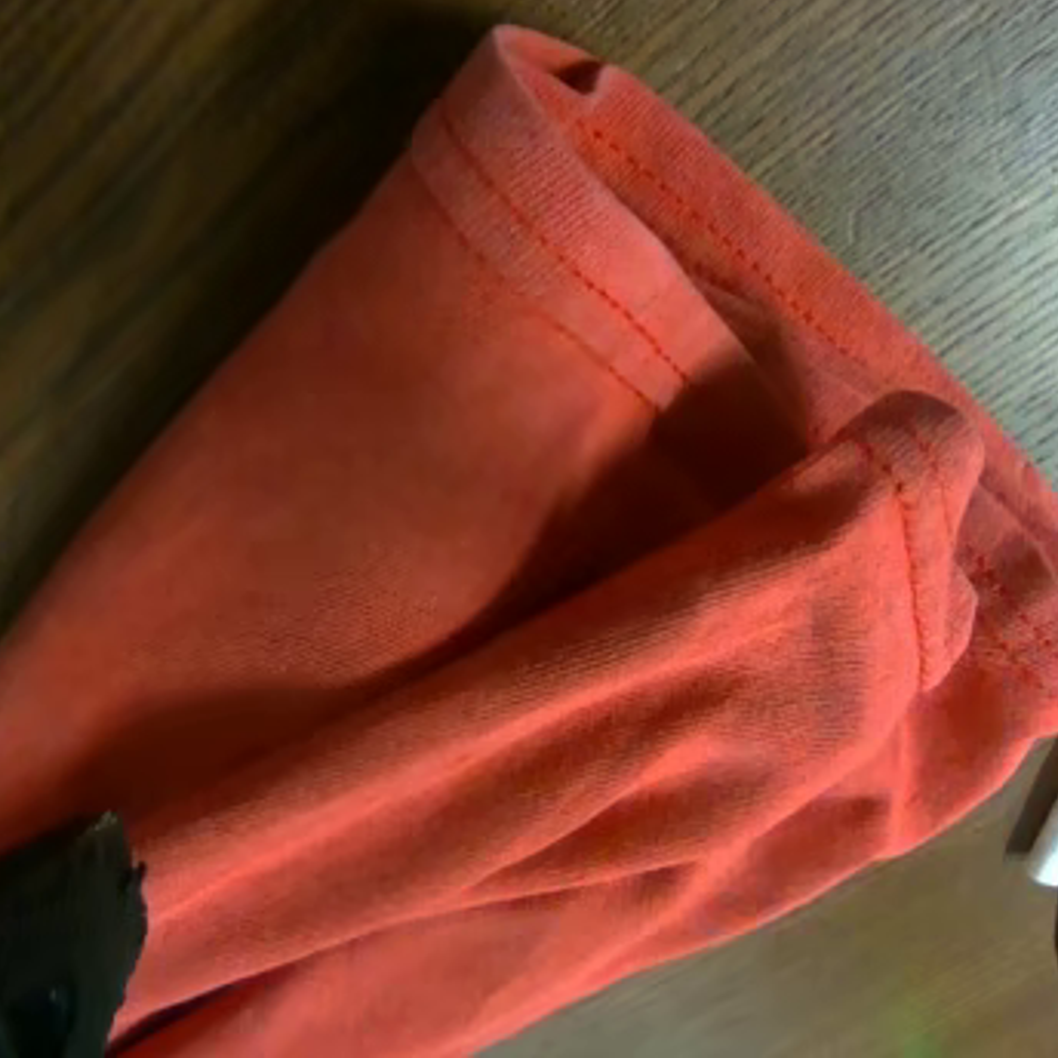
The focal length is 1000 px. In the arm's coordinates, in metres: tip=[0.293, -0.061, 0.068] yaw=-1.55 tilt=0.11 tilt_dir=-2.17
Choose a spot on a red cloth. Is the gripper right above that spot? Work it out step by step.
Red cloth: pixel (585, 601)
Where the gripper would land: (566, 553)
Gap right in the image: about 0.003 m
Gap up in the image: about -0.005 m
Image right, in the arm's axes = (cos(yaw), sin(yaw)) = (cos(-1.55), sin(-1.55)) = (0.021, -1.000)
Image up, in the arm's axes = (-sin(yaw), cos(yaw)) = (1.000, 0.021)
Move = gap right * image right + gap up * image up = 0.003 * (0.021, -1.000) + (-0.005) * (1.000, 0.021) = (-0.005, -0.003) m
Target = tip + move = (0.293, -0.061) + (-0.005, -0.003) = (0.288, -0.064) m
Length of the move = sqrt((-0.005)^2 + (-0.003)^2) = 0.006 m
Lined up (within 0.02 m)? 0.006 < 0.02, so yes
